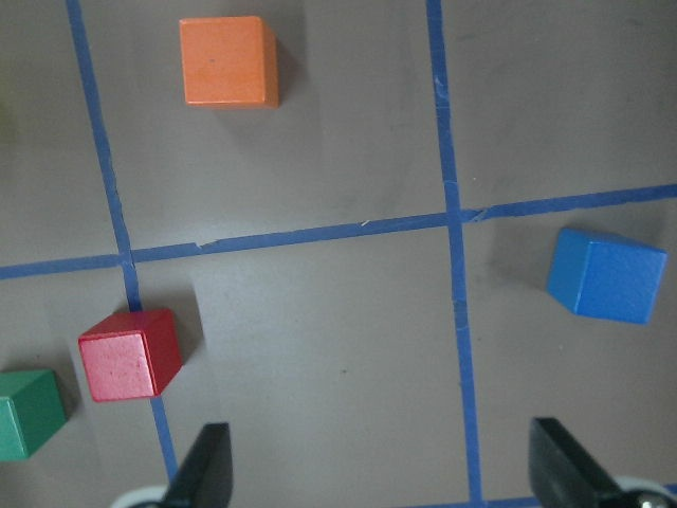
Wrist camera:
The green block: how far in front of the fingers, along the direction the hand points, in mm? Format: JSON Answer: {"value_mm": 197}
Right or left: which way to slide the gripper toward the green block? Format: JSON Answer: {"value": "left"}
